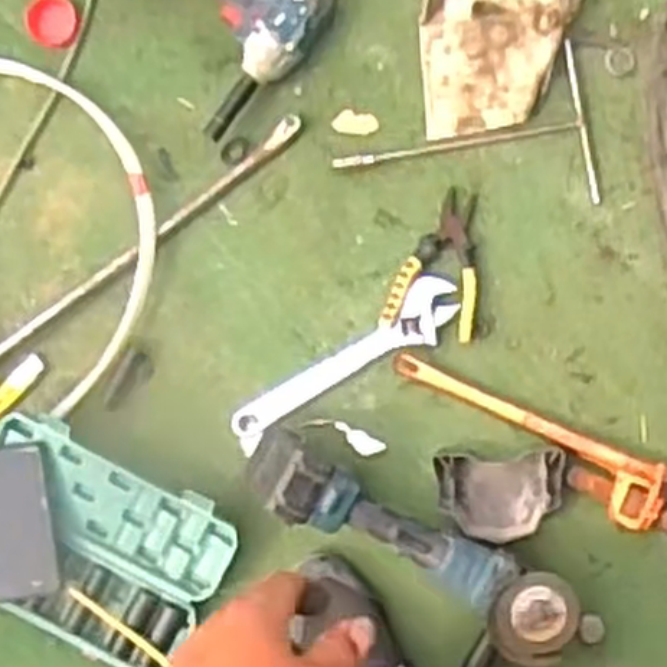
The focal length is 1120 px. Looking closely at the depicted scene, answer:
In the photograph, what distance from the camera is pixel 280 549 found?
1.254 meters

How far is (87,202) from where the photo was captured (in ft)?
4.336

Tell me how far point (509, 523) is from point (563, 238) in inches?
13.02

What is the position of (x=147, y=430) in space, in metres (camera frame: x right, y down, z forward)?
(-0.213, 0.111, 1.291)

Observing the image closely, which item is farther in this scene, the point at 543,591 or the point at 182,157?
the point at 182,157

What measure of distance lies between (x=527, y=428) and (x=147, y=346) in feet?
1.459

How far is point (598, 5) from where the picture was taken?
1.301 metres

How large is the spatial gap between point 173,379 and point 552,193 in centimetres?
48.2

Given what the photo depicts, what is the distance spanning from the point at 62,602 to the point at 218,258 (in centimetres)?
43.0

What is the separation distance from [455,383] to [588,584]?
275 millimetres

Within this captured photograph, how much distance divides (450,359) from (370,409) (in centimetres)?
10.7

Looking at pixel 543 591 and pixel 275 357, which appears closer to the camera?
pixel 543 591

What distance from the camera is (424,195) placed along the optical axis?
1.281 metres

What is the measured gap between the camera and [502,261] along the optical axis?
1.283 metres

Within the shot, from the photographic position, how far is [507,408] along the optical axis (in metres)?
1.260

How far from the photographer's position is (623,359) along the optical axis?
1276 mm

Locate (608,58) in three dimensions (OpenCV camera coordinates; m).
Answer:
(0.315, -0.314, 1.294)

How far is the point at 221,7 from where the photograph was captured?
4.298 ft

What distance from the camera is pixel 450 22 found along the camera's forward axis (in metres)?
1.282

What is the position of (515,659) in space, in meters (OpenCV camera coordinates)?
(0.196, 0.351, 1.185)
